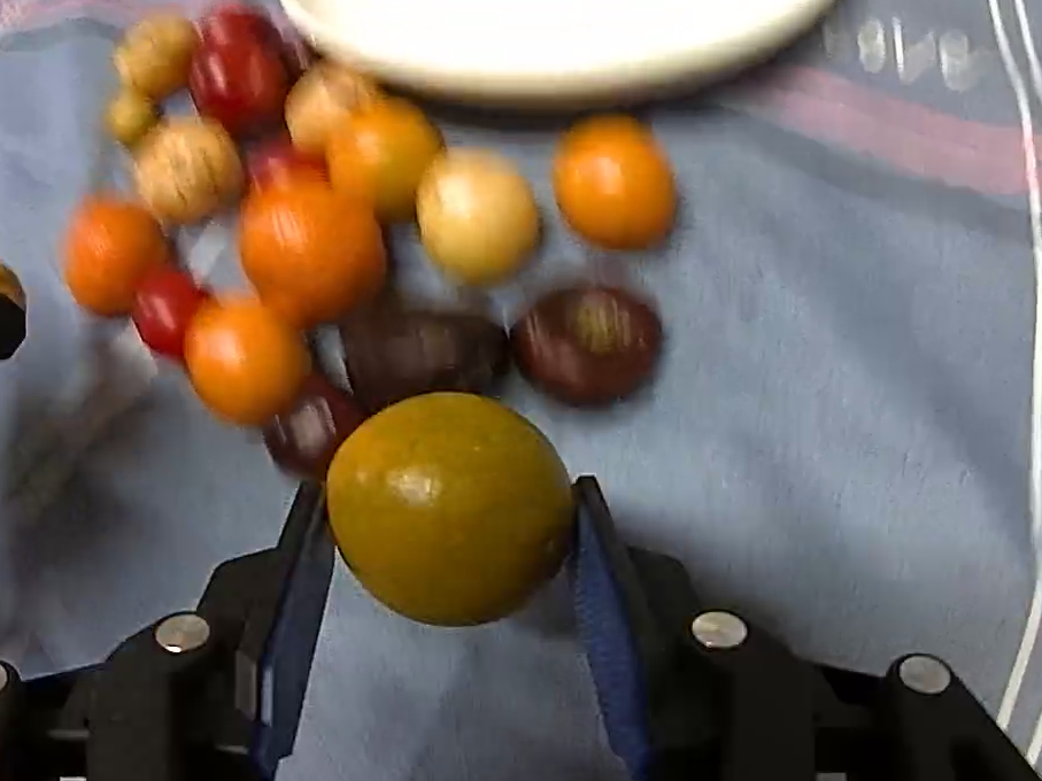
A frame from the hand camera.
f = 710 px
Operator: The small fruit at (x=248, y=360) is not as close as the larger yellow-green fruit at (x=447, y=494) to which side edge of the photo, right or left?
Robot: Right
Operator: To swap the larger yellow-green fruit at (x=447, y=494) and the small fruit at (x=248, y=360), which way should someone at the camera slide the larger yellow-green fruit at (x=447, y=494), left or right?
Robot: Left
